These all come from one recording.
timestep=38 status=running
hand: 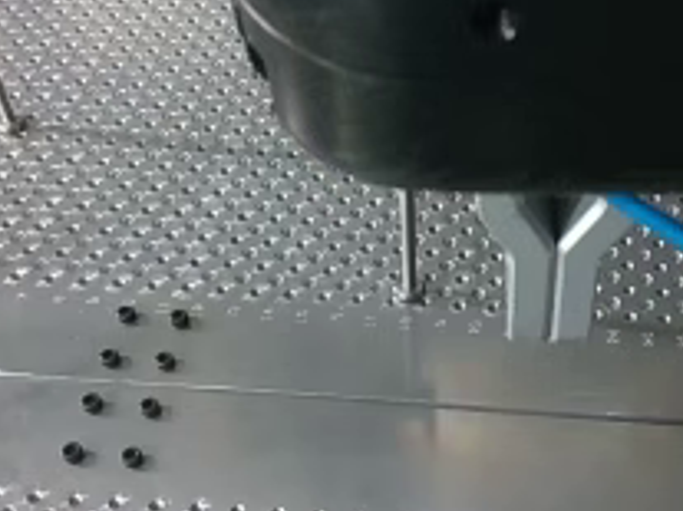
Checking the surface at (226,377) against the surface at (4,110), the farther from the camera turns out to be the surface at (4,110).
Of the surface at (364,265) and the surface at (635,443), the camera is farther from the surface at (364,265).
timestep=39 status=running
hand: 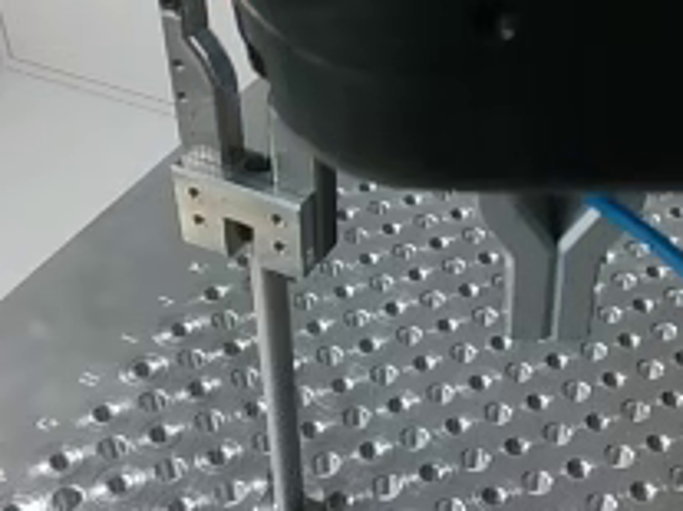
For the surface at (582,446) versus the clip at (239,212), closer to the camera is the clip at (239,212).
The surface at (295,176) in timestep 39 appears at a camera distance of eight inches.
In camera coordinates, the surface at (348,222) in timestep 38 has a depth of twenty-five inches.
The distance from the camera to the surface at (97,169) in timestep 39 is sixty-three inches.
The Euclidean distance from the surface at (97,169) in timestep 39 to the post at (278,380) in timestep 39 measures fifty-five inches.
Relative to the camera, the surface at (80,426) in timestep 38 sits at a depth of twenty-two inches.
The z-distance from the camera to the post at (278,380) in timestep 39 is ten inches.
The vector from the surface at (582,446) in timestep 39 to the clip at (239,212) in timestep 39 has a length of six inches.
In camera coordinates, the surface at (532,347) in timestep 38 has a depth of twenty-two inches.
